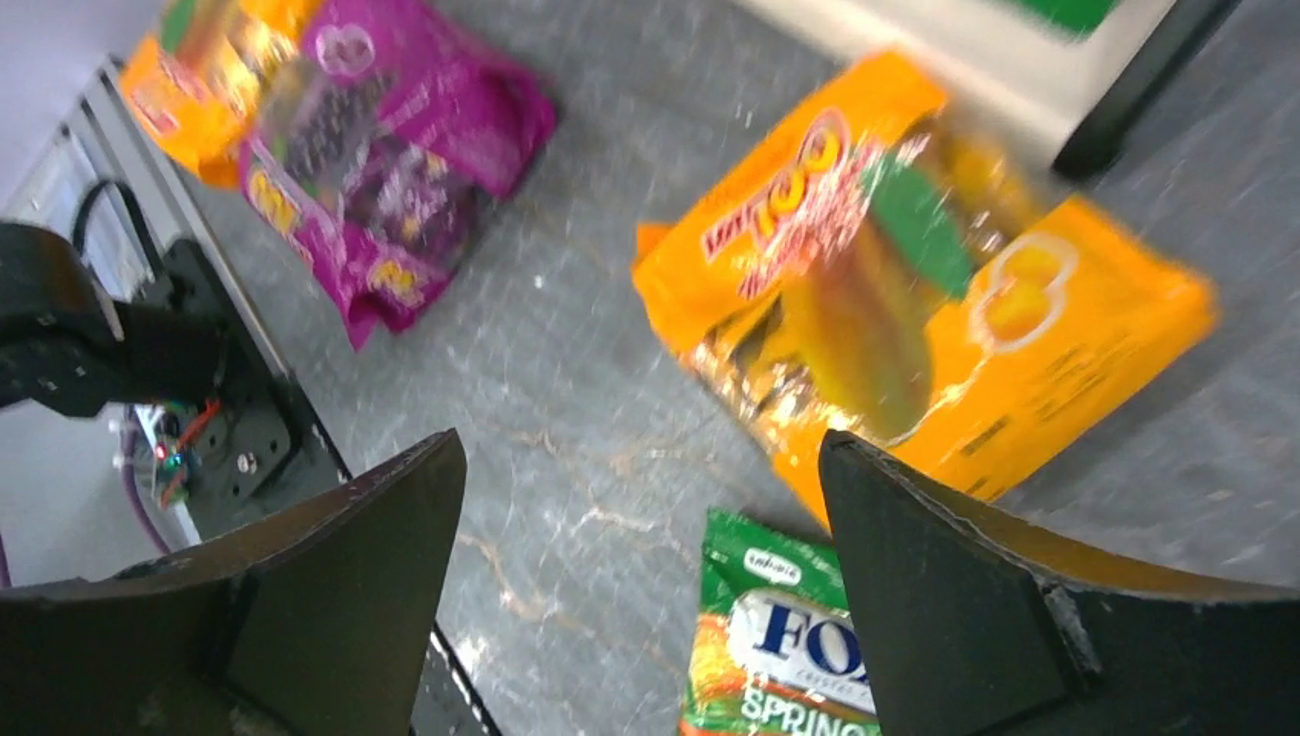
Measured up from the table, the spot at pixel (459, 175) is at 36 mm.
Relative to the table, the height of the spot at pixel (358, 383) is 0 mm.
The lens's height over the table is 289 mm.
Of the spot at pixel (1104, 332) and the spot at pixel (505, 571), the spot at pixel (505, 571) is lower.
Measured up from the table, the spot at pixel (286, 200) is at 66 mm.
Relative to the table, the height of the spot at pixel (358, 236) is 59 mm.
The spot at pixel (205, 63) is 65 mm above the table.
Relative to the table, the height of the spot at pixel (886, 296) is 68 mm.
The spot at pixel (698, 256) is 50 mm above the table.
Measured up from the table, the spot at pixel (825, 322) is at 64 mm.
